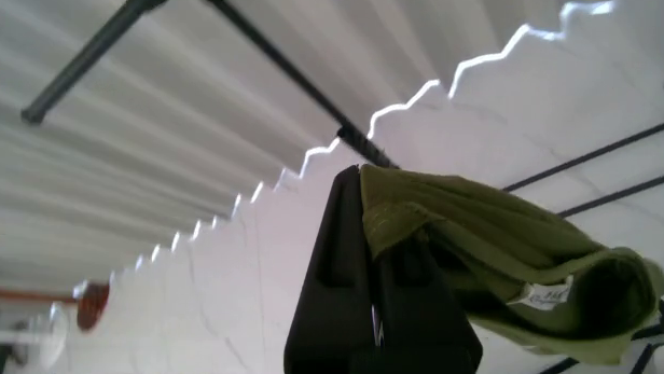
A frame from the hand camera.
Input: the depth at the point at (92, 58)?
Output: Roughly 1.6 feet.
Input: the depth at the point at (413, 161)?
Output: Roughly 4.7 feet.
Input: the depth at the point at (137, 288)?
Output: Roughly 7.4 feet.
